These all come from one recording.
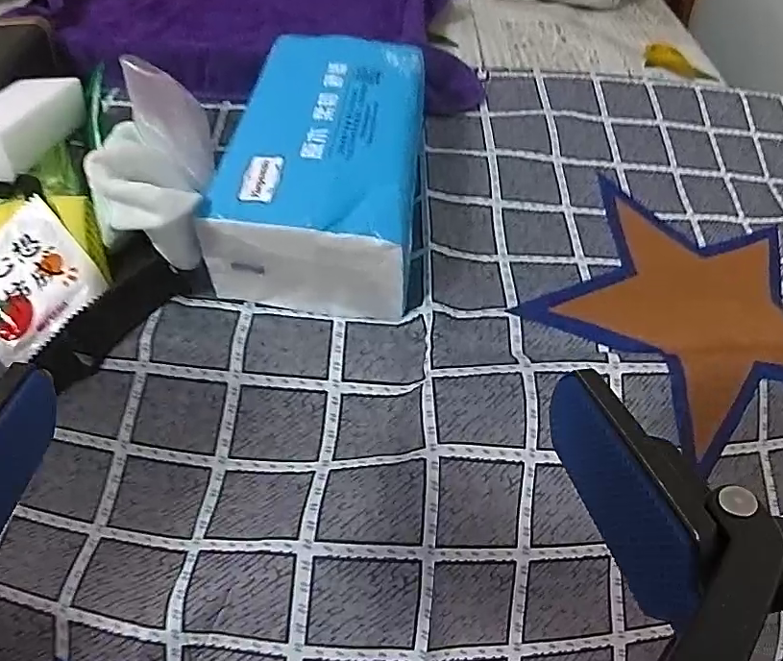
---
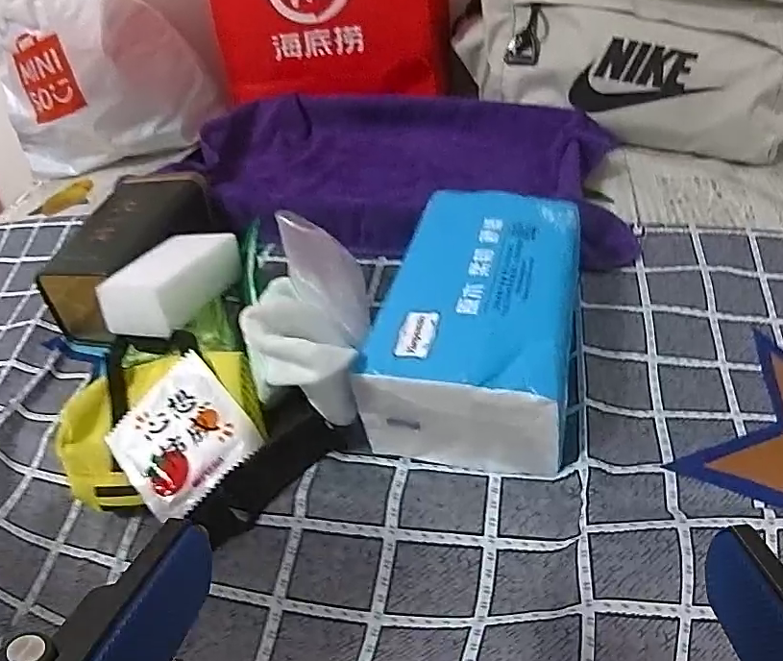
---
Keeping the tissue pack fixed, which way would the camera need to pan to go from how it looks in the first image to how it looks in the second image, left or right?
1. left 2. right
1

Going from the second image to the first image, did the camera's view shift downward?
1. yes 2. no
1

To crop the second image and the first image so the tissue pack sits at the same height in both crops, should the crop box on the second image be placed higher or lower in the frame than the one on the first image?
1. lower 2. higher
1

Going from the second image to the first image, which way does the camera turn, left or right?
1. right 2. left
1

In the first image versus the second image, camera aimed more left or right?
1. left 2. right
2

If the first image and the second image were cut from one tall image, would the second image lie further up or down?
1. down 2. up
2

